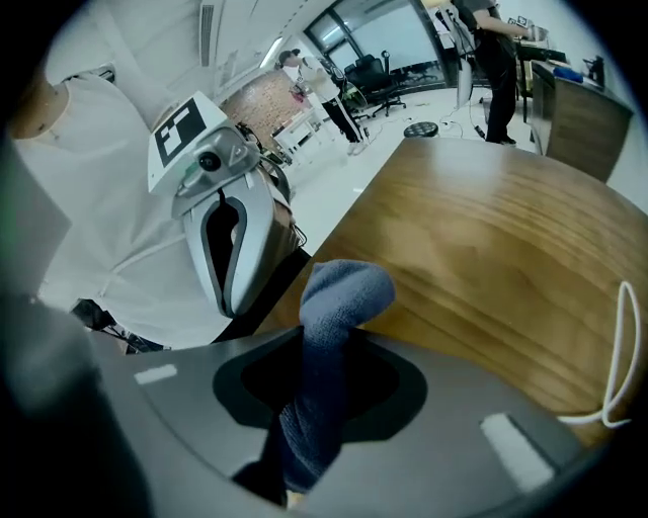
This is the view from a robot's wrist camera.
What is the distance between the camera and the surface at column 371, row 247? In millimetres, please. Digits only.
198
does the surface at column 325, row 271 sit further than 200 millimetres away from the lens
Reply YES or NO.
NO
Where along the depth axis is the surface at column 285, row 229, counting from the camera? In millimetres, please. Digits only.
118
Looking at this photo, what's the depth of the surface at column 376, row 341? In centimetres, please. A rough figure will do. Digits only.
7
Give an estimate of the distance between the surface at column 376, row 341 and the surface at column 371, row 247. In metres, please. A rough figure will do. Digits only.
0.14
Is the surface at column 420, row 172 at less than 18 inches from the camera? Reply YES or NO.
YES
